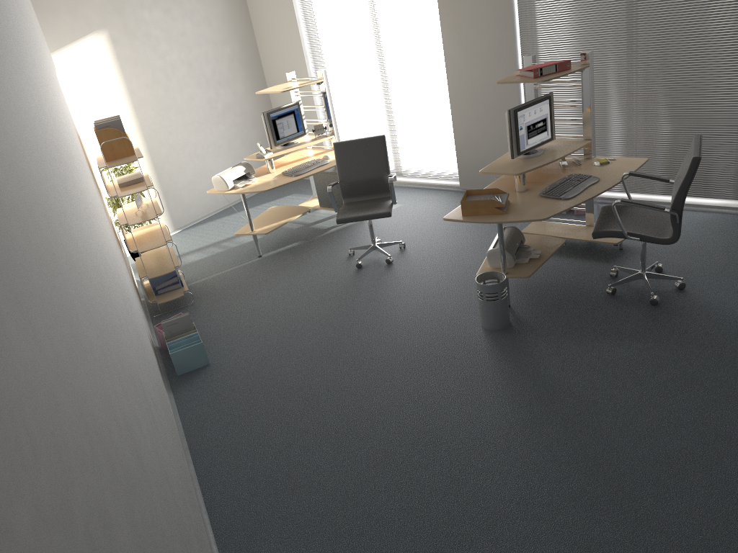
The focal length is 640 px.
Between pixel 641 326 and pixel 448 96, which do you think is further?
pixel 448 96

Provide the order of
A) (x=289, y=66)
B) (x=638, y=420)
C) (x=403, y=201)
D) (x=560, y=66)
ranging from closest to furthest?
(x=638, y=420) → (x=560, y=66) → (x=403, y=201) → (x=289, y=66)

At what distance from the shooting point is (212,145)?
7.89 m

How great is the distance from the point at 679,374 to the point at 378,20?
495cm

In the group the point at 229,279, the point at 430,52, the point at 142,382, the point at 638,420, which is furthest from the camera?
the point at 430,52

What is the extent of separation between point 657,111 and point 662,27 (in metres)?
0.69

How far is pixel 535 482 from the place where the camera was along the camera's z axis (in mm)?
3192

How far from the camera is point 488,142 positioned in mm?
6686

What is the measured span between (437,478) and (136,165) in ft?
17.6

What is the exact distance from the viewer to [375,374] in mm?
4273

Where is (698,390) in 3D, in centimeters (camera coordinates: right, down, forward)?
(184, 64, 358)

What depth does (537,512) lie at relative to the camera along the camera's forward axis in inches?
119

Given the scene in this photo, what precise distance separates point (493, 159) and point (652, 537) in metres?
4.61

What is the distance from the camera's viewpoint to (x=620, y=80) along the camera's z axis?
18.5 feet

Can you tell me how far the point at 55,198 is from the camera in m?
1.94

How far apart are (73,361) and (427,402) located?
2.89m

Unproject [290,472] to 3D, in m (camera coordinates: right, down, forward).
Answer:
(-0.44, 1.10, 3.57)

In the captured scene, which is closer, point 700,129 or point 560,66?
point 560,66

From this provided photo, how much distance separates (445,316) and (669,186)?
2621 mm

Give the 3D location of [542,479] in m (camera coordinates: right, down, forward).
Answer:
(0.87, 1.02, 3.20)

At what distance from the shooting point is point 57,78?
5.10 metres

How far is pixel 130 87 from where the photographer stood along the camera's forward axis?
274 inches

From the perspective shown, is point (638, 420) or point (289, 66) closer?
point (638, 420)
